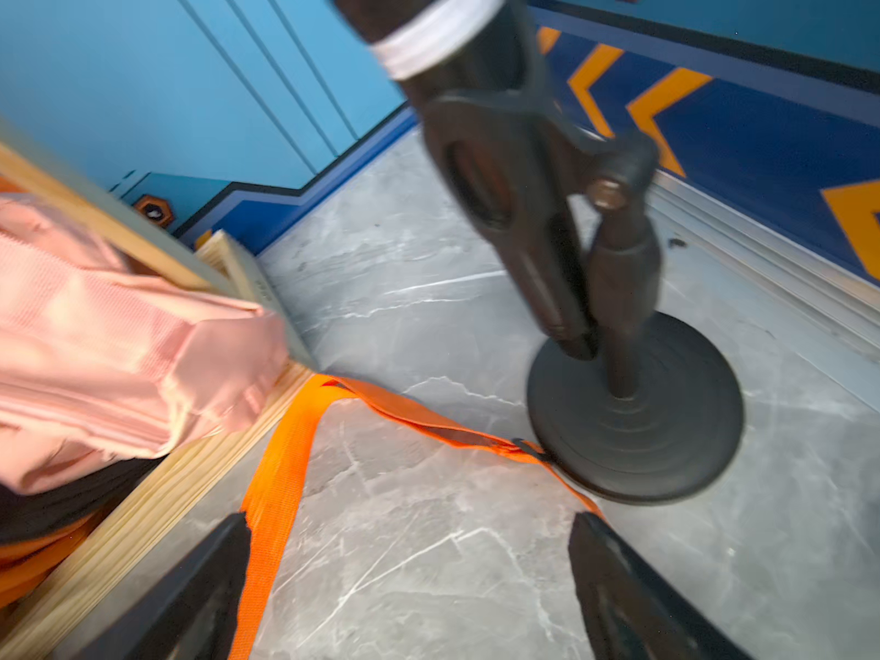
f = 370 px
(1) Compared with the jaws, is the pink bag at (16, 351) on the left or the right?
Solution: I'm going with left.
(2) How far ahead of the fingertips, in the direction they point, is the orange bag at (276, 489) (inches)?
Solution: About 6 in along the axis.
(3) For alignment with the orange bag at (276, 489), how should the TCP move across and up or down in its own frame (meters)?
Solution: It's 0.11 m to the left and 0.16 m down.
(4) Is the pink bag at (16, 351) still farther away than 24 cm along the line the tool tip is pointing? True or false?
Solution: False
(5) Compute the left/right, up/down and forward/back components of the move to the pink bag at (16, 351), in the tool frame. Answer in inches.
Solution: The TCP reaches the pink bag at (16, 351) after a tool-frame translation of 11 in to the left, 2 in down and 6 in forward.
